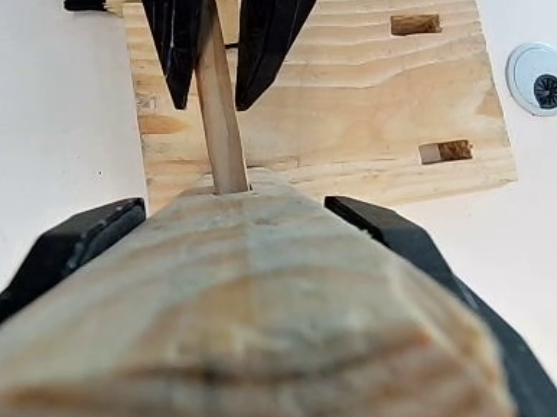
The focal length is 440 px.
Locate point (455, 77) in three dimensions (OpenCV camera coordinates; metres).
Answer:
(0.105, -0.079, 0.277)

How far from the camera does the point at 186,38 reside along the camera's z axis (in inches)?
4.74

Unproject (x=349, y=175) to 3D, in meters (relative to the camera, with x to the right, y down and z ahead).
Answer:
(0.039, -0.019, 0.249)

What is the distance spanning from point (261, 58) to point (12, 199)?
17.0 centimetres

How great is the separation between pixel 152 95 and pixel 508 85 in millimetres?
229

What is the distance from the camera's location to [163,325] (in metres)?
0.059

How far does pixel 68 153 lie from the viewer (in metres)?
0.233

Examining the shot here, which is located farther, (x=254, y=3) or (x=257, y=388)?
(x=254, y=3)

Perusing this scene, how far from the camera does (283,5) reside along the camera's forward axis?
125mm

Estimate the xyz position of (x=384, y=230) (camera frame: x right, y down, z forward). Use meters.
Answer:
(0.019, 0.004, 0.081)

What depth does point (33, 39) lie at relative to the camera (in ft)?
0.772

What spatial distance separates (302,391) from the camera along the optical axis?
0.055m

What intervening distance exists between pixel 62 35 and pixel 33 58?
0.070ft

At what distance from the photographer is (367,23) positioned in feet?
0.877

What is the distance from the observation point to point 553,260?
29.7cm

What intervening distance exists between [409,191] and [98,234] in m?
0.208

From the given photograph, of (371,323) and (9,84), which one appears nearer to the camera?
(371,323)

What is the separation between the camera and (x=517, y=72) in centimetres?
30.7

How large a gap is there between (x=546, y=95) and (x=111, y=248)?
32.1cm

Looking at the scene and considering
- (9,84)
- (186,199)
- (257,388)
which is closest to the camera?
(257,388)

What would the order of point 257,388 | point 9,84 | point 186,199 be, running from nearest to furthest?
1. point 257,388
2. point 186,199
3. point 9,84

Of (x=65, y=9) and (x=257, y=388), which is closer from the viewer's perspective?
(x=257, y=388)
